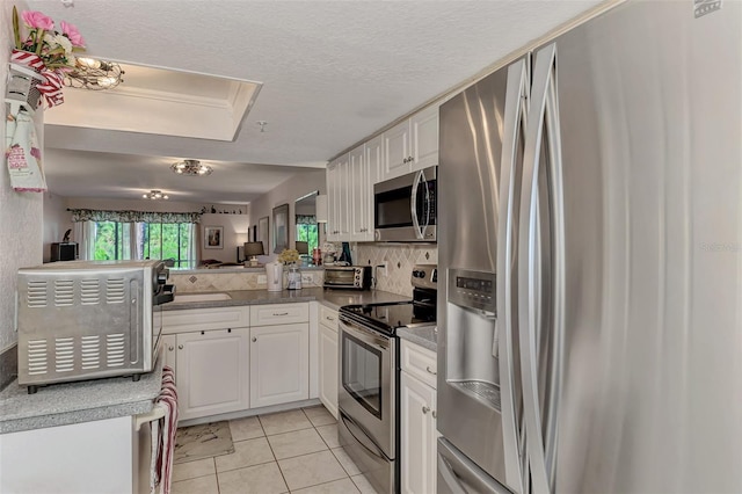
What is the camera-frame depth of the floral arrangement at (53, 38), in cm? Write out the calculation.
Edges: (12, 20), (84, 48)
True span across the view ≈ 25.3 cm
Span in the image = √((84 - 12)² + (48 - 20)²) = 77 px
Focal length ≈ 410 px
Depth = focal length · true span / span in the image = 410 · 25.3 / 77 = 134.7 cm
